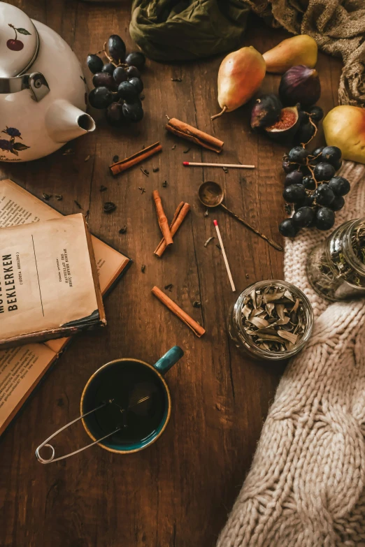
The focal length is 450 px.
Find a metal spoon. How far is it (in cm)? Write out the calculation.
Location: (216, 200)
Opposite edges: (200, 185), (282, 250)
Apparent span = sqrt((282 - 200)**2 + (250 - 185)**2) = 105 px
Actual span ~ 11.9 cm
Distance = focal length * actual span / apparent span = 450 * 11.9 / 105 = 51.0 cm
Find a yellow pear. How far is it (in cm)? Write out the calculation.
Location: (239, 78)
Opposite edges: (213, 119), (254, 47)
Apparent span = sqrt((254 - 213)**2 + (119 - 47)**2) = 83 px
Actual span ~ 9.3 cm
Distance = focal length * actual span / apparent span = 450 * 9.3 / 83 = 50.4 cm
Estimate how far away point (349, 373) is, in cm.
46.1
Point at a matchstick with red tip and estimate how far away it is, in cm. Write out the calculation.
Location: (224, 256)
Opposite edges: (215, 220), (233, 292)
Apparent span = sqrt((233 - 215)**2 + (292 - 220)**2) = 74 px
Actual span ~ 8.1 cm
Distance = focal length * actual span / apparent span = 450 * 8.1 / 74 = 49.3 cm
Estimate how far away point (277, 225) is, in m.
0.509
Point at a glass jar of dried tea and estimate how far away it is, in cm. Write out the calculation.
Location: (271, 320)
Opposite edges: (229, 332), (312, 309)
Apparent span = sqrt((312 - 229)**2 + (332 - 309)**2) = 86 px
Actual span ~ 8.4 cm
Distance = focal length * actual span / apparent span = 450 * 8.4 / 86 = 44.0 cm
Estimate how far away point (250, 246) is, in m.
0.502
